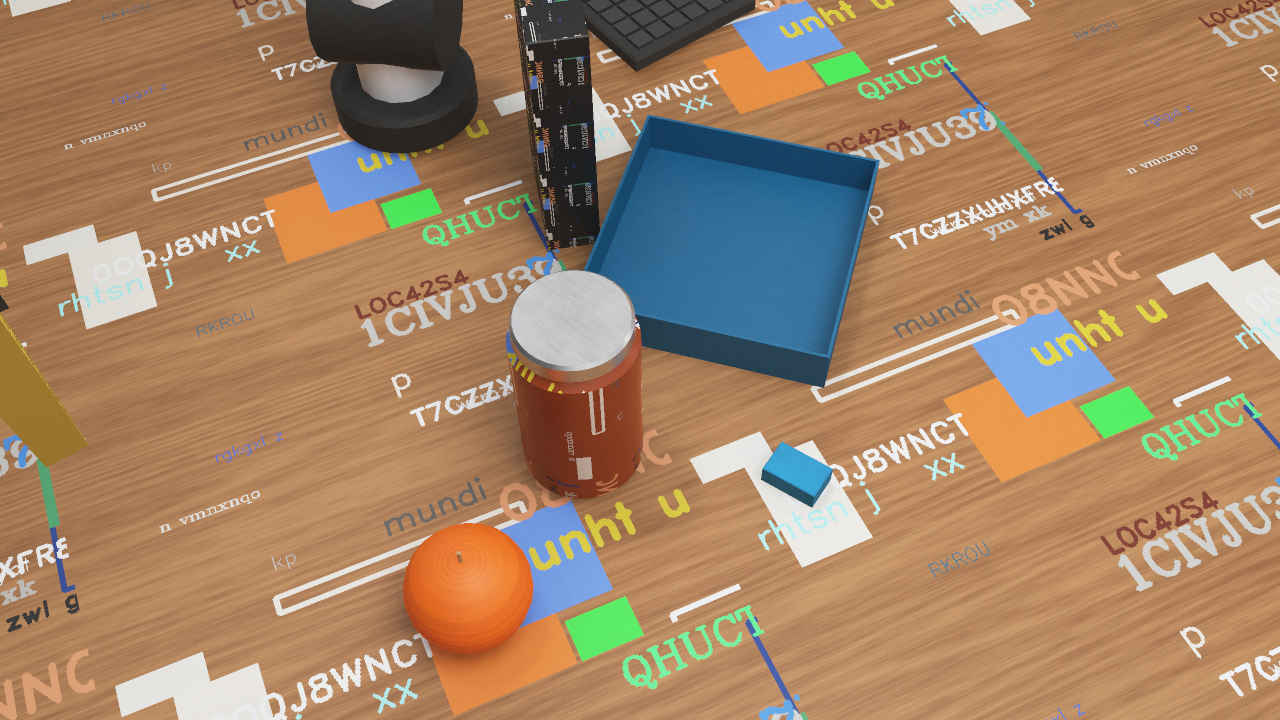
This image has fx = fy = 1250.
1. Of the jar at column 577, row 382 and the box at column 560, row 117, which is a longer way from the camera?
the box
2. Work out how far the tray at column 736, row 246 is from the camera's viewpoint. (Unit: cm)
93.1cm
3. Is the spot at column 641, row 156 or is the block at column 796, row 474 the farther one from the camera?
the spot at column 641, row 156
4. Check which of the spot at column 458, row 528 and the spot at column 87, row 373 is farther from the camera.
the spot at column 87, row 373
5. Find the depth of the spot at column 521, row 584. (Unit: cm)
72.0cm
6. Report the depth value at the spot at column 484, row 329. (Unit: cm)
89.2cm
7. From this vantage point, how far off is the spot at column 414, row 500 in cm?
81.2cm
